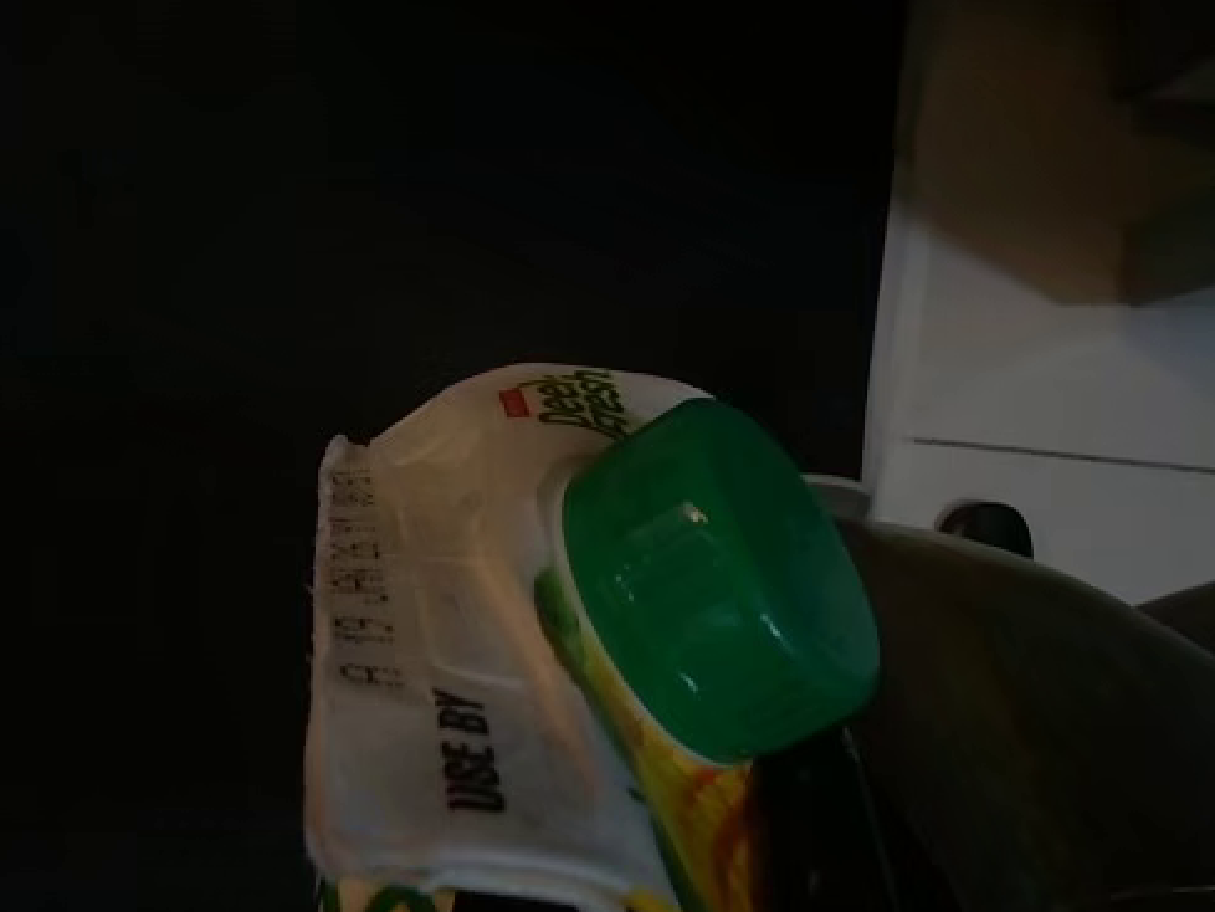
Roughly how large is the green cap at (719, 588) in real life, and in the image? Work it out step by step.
True size ≈ 2.6 cm
Edge pixels: (630, 435), (805, 736)
Size in pixels = sqrt((805 - 630)^2 + (736 - 435)^2) = 348 px
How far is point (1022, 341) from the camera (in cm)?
59.8
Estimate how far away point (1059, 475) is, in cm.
61.0
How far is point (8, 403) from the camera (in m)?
0.44
